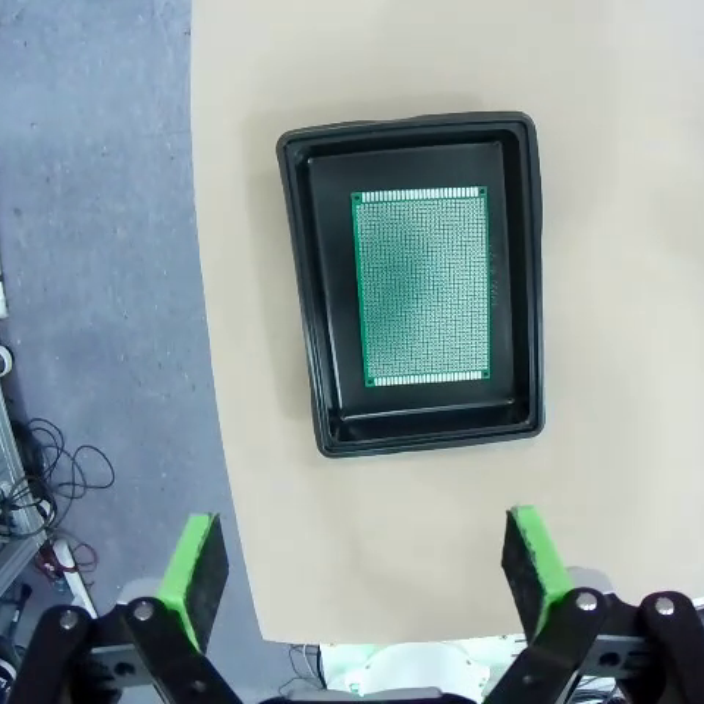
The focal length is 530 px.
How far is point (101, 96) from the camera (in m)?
1.052
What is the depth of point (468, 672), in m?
0.572
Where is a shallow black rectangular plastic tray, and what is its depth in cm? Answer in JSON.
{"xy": [329, 162], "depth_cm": 29.1}
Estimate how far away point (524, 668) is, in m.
0.087
